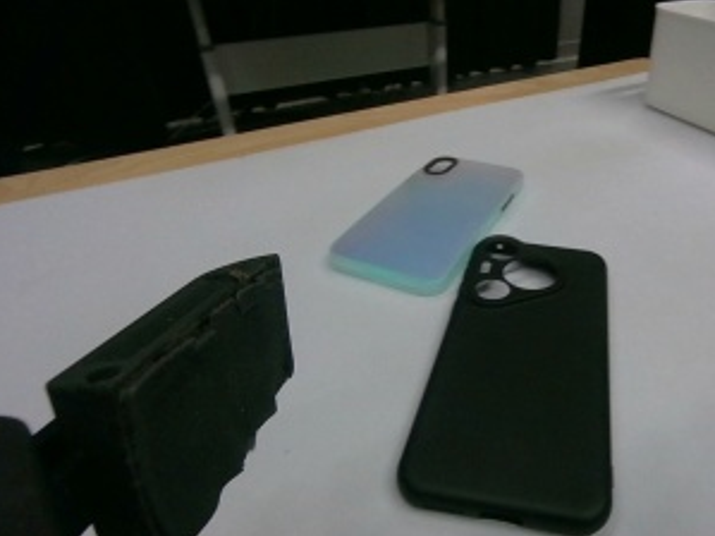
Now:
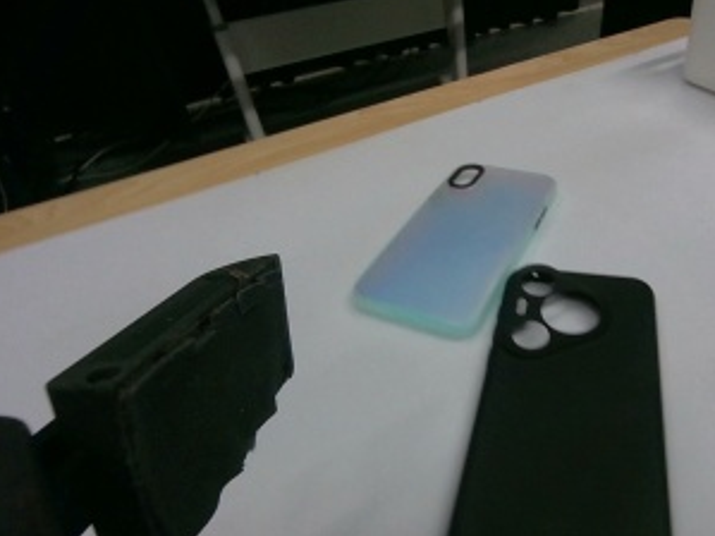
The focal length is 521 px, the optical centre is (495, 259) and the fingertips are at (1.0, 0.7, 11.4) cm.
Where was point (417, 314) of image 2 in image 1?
[389, 271]
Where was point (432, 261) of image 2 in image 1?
[405, 230]
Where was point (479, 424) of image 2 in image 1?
[440, 359]
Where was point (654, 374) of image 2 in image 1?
[602, 324]
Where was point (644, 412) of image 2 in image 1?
[592, 353]
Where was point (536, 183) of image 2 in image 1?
[505, 174]
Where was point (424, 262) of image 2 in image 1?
[398, 229]
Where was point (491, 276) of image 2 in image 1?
[460, 243]
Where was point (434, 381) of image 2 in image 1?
[402, 329]
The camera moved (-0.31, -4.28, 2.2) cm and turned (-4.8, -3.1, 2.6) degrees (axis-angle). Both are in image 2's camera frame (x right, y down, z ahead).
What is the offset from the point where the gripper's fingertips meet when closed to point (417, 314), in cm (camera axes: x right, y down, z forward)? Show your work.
In image 1: (389, 271)
Lens distortion: small
Without the rotation = (389, 271) rotated by (4.8, 3.1, -2.6) degrees = (418, 232)
Parallax in y = 232 - 314 = -82 px
Pixels from centre = 232 - 259 = -27 px
Depth = (focal length * move down - pixels from centre * move ahead) / parallax = (521 * (-4.28) - (-27) * 2.2) / (-82) = (-2229.88 - (-59.4)) / (-82) = -2170.48 / (-82) = 26.5 cm
Right of the camera = (x - centre x) * depth / focal length = (417 - 495) * 26.5 / 521 = -4.0 cm
Down from the camera = (y - centre y) * depth / focal length = (314 - 259) * 26.5 / 521 = 2.8 cm
From the fingertips = (right, down, depth) - fingertips = (-4.0, 2.8, 26.5) - (1.0, 0.7, 11.4) = (-5.0, 2.1, 15.1) cm
Is that point where the fingertips would close? no
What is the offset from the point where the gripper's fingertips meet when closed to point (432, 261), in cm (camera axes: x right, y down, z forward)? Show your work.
In image 1: (405, 230)
Lens distortion: small
Without the rotation = (405, 230) rotated by (4.8, 3.1, -2.6) degrees = (431, 190)
Parallax in y = 190 - 261 = -71 px
Pixels from centre = 190 - 259 = -69 px
Depth = (focal length * move down - pixels from centre * move ahead) / parallax = (521 * (-4.28) - (-69) * 2.2) / (-71) = (-2229.88 - (-151.8)) / (-71) = -2078.08 / (-71) = 29.3 cm
Right of the camera = (x - centre x) * depth / focal length = (432 - 495) * 29.3 / 521 = -3.5 cm
Down from the camera = (y - centre y) * depth / focal length = (261 - 259) * 29.3 / 521 = 0.1 cm
From the fingertips = (right, down, depth) - fingertips = (-3.5, 0.1, 29.3) - (1.0, 0.7, 11.4) = (-4.5, -0.6, 17.9) cm
Is that point where the fingertips would close? no
